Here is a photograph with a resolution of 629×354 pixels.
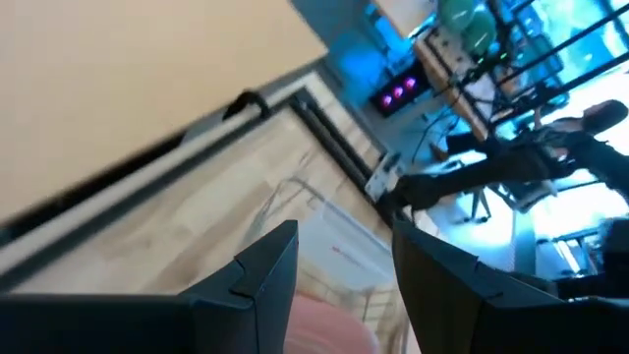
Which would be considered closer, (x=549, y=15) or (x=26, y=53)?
(x=26, y=53)

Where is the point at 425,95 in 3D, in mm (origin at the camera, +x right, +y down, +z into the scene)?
(777, -607, 2297)

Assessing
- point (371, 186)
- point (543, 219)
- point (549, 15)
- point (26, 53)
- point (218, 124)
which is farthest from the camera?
point (543, 219)

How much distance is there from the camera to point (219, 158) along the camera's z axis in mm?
599

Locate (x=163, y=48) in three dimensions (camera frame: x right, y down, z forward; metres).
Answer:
(-0.314, -0.266, 0.642)

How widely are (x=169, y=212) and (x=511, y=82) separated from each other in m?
2.68

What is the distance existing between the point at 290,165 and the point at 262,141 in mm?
81

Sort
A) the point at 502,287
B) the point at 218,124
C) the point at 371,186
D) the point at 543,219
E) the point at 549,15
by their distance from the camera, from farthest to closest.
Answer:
the point at 543,219 > the point at 549,15 > the point at 371,186 > the point at 218,124 > the point at 502,287

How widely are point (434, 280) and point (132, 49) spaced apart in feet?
2.29

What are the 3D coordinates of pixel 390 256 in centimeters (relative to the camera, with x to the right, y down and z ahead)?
(13.3, 14.0, 58.1)

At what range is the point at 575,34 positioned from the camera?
227.1 centimetres

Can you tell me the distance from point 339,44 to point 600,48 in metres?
1.89

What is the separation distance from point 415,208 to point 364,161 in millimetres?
186

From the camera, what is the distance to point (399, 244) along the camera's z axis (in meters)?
0.10

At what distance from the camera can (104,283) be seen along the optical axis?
41.5 centimetres

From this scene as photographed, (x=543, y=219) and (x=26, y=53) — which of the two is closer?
(x=26, y=53)

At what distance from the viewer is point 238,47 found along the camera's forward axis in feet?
2.57

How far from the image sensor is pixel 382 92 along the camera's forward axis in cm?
254.6

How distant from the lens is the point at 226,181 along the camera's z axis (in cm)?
59.1

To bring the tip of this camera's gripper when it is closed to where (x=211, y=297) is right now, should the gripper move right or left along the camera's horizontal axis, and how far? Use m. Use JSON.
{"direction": "left", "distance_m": 0.030}

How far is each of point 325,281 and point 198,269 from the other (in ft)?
0.85

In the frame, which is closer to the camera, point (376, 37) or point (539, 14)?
point (539, 14)

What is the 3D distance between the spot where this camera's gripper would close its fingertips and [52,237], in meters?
0.44

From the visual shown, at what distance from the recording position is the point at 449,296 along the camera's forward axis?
0.07 m

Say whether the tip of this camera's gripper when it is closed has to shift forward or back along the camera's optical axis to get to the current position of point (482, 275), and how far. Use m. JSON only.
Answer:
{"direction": "back", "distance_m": 0.043}

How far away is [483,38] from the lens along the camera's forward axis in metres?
2.14

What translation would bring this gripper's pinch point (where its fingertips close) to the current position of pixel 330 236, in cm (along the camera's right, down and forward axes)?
(1.0, 7.1, 39.7)
